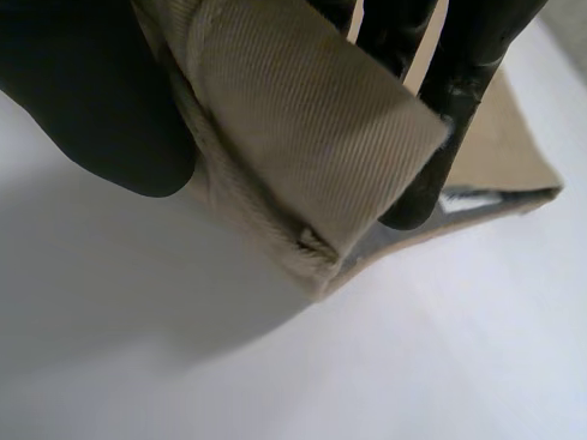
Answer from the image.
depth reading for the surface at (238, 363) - 159 millimetres
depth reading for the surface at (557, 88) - 544 millimetres
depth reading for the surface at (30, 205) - 140 millimetres
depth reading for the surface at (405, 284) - 228 millimetres
